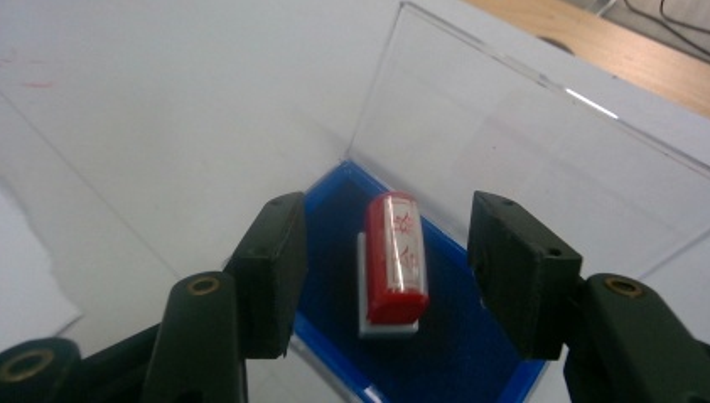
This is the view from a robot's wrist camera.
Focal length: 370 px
Pixel x=78, y=179 — depth in inches? Just the number. -> 8.2
Looking at this photo, would you say pixel x=464, y=51 is nearer to the camera than pixel x=257, y=317? (Y/N) -> N.
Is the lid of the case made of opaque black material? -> No, the lid is transparent.
distance from camera to pixel x=43, y=299 in inches? Just the number. -> 6.9
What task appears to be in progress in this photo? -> A gripper appears to be picking up a small red object from, or placing it into, an open case.
What distance separates the red stamp at x=395, y=255 from the camera in inches? Just the number. -> 5.2
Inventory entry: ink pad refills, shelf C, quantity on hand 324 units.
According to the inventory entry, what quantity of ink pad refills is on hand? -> 324 units
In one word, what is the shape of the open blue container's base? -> Rectangular
